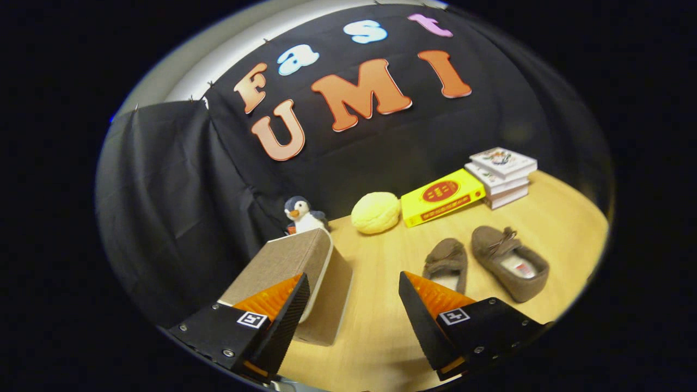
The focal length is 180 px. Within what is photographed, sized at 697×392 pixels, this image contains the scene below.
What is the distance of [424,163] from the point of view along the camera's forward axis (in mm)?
708

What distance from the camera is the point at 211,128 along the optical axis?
0.846 meters

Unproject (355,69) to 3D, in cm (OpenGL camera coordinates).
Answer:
(0.8, 66.8, -56.4)

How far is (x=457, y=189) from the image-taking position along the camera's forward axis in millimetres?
489

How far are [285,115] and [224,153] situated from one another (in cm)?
52.7

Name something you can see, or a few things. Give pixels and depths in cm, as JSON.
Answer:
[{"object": "round yellow ball", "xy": [375, 213], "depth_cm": 53.4}, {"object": "penguin toy", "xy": [302, 215], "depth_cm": 65.7}, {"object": "table", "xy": [392, 326], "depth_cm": 24.3}, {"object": "books", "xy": [474, 188], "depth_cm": 44.2}, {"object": "storage box", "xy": [297, 267], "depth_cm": 28.9}]

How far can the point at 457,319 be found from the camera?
58 mm

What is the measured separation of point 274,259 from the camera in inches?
13.82

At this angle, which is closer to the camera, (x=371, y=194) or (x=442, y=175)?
(x=371, y=194)

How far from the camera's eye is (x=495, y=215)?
0.382 meters

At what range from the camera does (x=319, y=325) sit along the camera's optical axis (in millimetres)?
239

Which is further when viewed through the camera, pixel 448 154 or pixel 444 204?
pixel 448 154

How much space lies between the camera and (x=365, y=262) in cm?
46.0

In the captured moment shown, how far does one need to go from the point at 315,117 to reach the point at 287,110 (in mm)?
181

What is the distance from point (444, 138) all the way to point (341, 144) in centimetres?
45.6

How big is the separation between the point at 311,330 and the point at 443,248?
0.300 m

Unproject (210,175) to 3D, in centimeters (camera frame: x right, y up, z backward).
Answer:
(-88.3, 19.9, -82.9)

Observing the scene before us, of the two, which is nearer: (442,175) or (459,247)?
(459,247)
